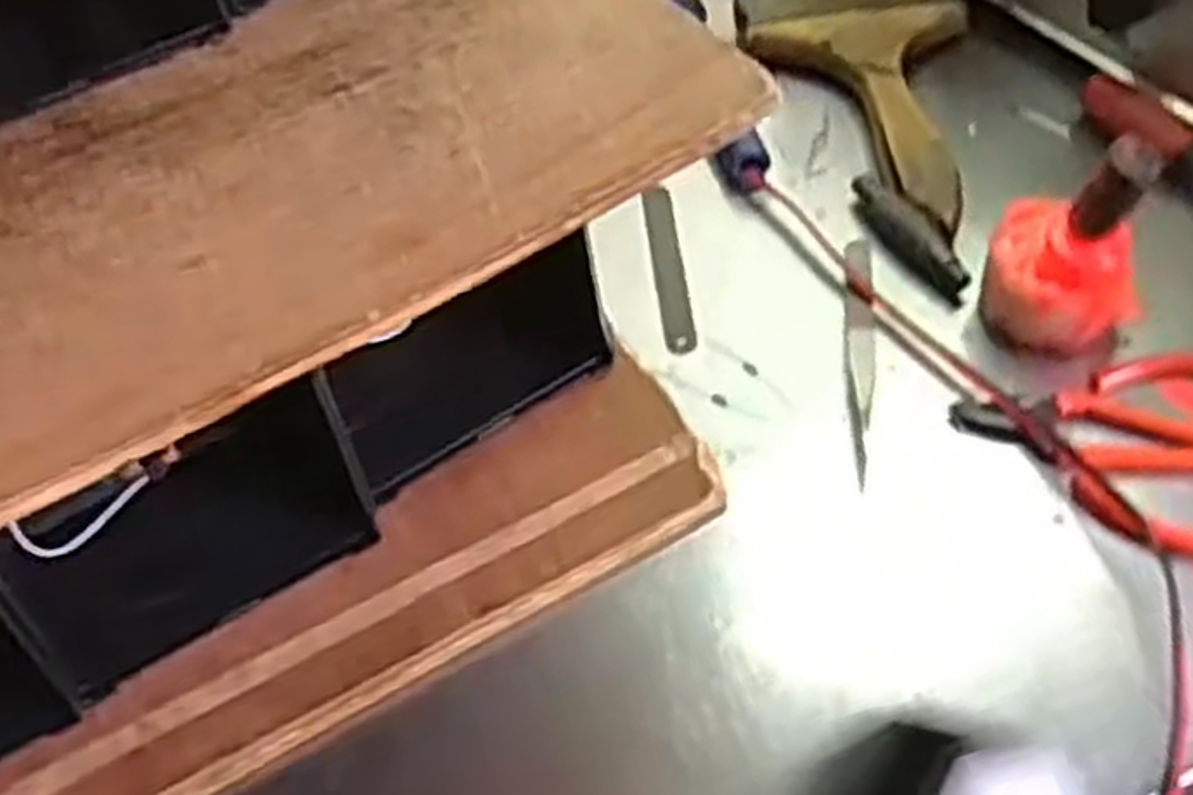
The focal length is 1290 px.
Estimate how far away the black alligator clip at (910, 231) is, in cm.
49.7
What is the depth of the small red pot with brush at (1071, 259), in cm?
43.6
